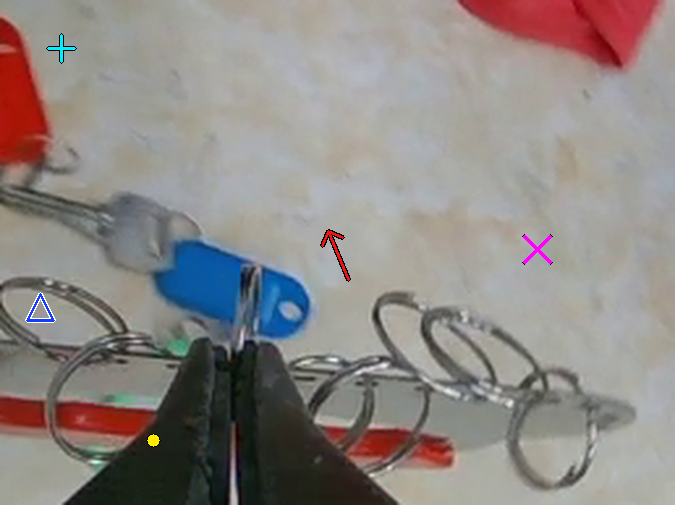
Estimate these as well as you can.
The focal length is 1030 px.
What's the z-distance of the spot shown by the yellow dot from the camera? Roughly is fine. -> Approximately 0.10 meters.
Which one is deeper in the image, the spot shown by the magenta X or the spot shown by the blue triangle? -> The spot shown by the magenta X.
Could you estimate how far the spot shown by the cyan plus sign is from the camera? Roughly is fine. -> Approximately 0.31 meters.
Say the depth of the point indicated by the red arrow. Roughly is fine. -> Approximately 0.34 meters.
